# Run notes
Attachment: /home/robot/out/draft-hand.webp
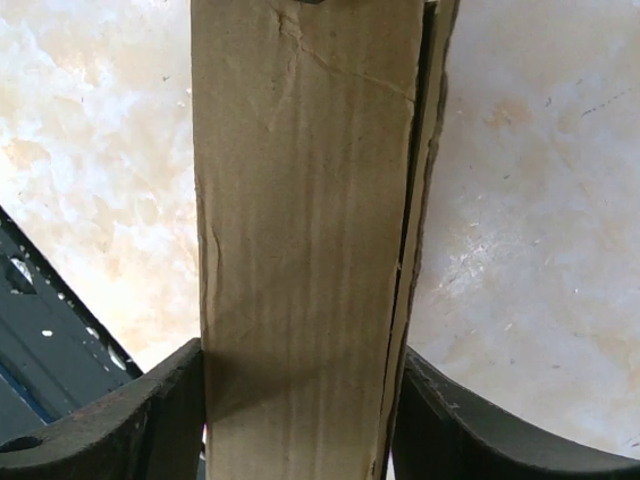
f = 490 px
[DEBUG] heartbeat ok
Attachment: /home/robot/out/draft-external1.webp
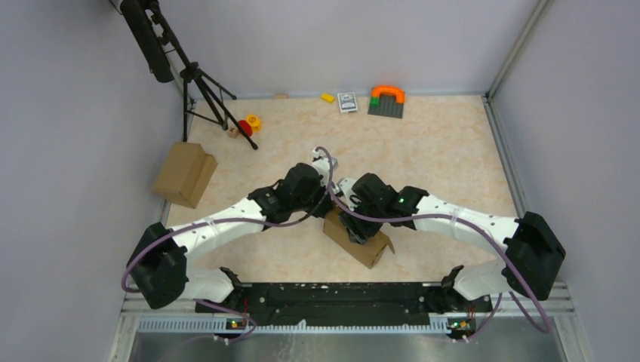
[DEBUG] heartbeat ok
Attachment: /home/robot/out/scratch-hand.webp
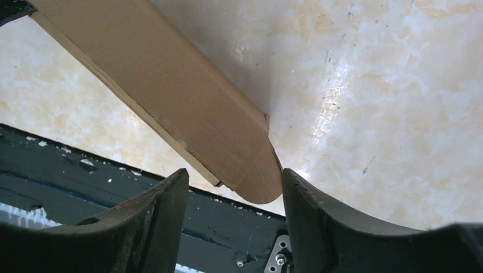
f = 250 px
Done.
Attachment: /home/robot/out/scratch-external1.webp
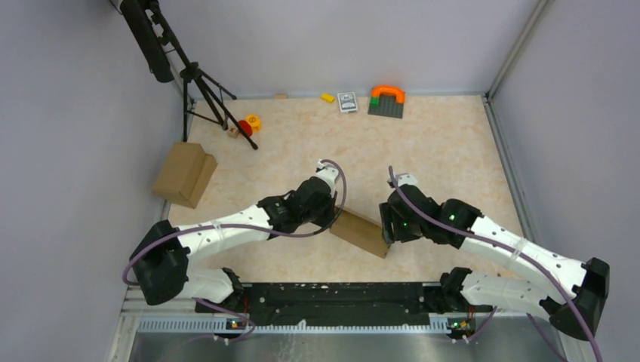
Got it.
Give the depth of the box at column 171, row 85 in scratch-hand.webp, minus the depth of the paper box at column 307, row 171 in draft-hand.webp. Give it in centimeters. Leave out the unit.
3.5
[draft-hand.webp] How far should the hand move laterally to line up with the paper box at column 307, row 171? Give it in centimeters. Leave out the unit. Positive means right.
+0.3
